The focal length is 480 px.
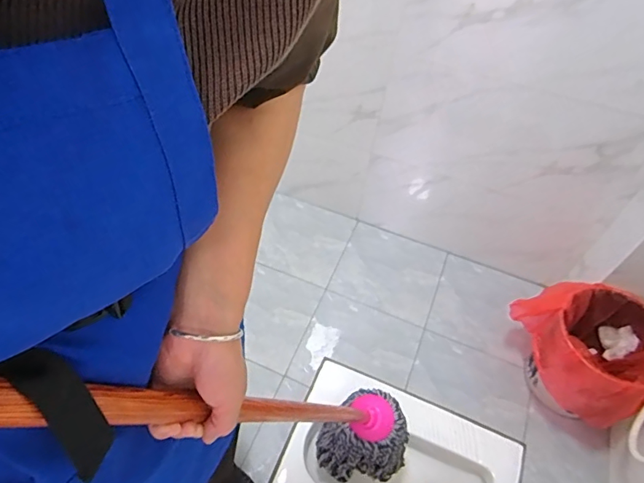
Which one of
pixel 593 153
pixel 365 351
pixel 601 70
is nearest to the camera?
pixel 601 70

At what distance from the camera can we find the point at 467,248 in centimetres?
144.0

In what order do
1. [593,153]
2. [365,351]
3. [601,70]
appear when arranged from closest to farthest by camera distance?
[601,70] → [593,153] → [365,351]

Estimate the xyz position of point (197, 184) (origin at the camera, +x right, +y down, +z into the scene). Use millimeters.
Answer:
(-49, -22, 185)

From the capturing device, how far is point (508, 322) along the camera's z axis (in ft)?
4.33

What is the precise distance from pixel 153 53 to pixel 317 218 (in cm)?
138.9

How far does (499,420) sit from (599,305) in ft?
1.14

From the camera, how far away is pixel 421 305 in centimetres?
134.9

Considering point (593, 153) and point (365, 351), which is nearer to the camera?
point (593, 153)

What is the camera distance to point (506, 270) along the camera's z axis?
1441 mm

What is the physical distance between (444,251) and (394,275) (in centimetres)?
19.4

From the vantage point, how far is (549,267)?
1.39 meters

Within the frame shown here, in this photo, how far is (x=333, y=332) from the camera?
50.25 inches

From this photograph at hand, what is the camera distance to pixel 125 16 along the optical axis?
0.13 meters

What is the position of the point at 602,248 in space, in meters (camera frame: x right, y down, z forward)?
(0.662, 0.019, 1.204)

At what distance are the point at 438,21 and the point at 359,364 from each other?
2.663 feet

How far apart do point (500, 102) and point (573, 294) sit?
46.6 centimetres

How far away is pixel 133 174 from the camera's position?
15.9 cm

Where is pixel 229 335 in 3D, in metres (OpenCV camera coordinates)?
(-0.065, 0.066, 0.328)

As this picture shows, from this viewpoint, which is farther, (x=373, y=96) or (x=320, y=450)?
(x=373, y=96)

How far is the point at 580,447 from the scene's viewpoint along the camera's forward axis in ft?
3.66

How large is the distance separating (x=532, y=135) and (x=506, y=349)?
538mm

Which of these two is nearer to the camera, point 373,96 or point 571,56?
point 571,56
